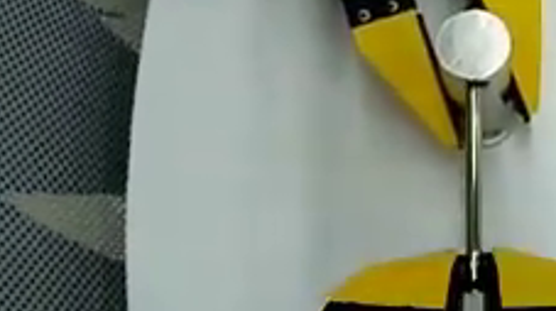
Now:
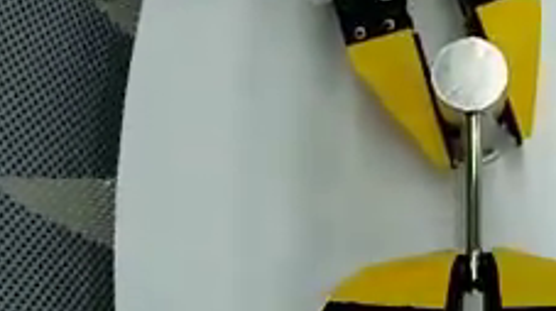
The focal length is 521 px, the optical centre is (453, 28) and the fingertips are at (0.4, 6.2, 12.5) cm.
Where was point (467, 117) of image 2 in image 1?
[469, 95]
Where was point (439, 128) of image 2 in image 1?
[445, 105]
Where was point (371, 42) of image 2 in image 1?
[375, 24]
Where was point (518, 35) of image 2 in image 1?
[519, 10]
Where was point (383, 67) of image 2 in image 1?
[387, 48]
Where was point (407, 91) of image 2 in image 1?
[412, 71]
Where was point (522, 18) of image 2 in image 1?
out of view
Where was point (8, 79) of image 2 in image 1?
[17, 91]
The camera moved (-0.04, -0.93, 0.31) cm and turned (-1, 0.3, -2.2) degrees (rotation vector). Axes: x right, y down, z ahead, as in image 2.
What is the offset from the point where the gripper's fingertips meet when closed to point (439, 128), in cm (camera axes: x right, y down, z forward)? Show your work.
Match in image 1: (445, 105)
Lens distortion: small
With the camera's turn undone = (445, 105) rotated by (1, -0.3, 2.2) degrees = (440, 95)
Disparity in y = 95 - 128 = -33 px
Pixels from centre = 95 - 28 = 67 px
Depth = (focal length * move down - pixels from centre * move ahead) / disparity = (521 * (-0.93) - 67 * 0.31) / (-33) = (-484.53 - 20.77) / (-33) = -505.3 / (-33) = 15.3 cm
Right of the camera = (x - centre x) * depth / focal length = (439 - 453) * 15.3 / 521 = -0.4 cm
Down from the camera = (y - centre y) * depth / focal length = (128 - 28) * 15.3 / 521 = 2.9 cm
From the fingertips = (right, down, depth) - fingertips = (-0.4, 2.9, 15.3) - (0.4, 6.2, 12.5) = (-0.8, -3.3, 2.8) cm
Between the fingers? no
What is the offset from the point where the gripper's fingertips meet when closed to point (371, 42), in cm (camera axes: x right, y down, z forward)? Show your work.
Match in image 1: (375, 24)
Lens distortion: small
With the camera's turn undone = (375, 24) rotated by (1, -0.3, 2.2) degrees = (373, 12)
Disparity in y = 12 - 42 = -30 px
Pixels from centre = 12 - 28 = -16 px
Depth = (focal length * move down - pixels from centre * move ahead) / disparity = (521 * (-0.93) - (-16) * 0.31) / (-30) = (-484.53 - (-4.96)) / (-30) = -479.57 / (-30) = 16.0 cm
Right of the camera = (x - centre x) * depth / focal length = (371 - 453) * 16.0 / 521 = -2.5 cm
Down from the camera = (y - centre y) * depth / focal length = (42 - 28) * 16.0 / 521 = 0.4 cm
From the fingertips = (right, down, depth) - fingertips = (-2.5, 0.4, 16.0) - (0.4, 6.2, 12.5) = (-2.9, -5.8, 3.5) cm
Between the fingers? no
